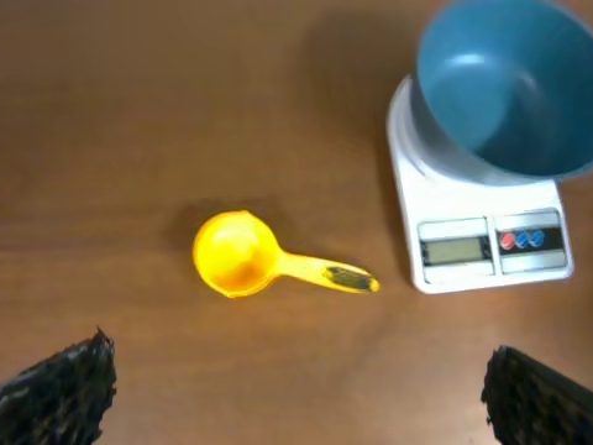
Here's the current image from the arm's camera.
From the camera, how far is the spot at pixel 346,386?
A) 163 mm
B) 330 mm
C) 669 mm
B
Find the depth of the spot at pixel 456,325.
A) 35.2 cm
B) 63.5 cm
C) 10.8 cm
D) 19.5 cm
A
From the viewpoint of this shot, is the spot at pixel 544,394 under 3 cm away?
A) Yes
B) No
B
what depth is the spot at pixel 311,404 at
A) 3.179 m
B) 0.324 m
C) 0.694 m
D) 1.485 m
B
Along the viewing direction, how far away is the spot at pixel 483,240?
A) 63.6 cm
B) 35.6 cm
B
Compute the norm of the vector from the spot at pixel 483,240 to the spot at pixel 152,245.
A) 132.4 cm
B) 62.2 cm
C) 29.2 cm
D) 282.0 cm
C
